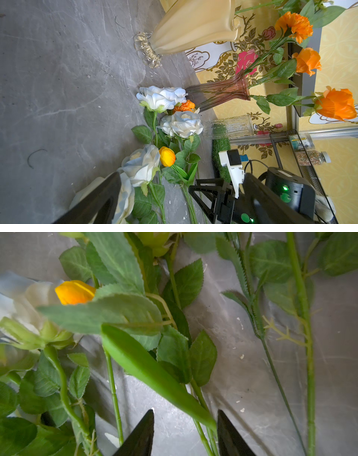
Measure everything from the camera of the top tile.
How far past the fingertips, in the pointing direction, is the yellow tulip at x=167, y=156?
13.5 cm
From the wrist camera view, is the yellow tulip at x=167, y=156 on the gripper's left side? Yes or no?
yes
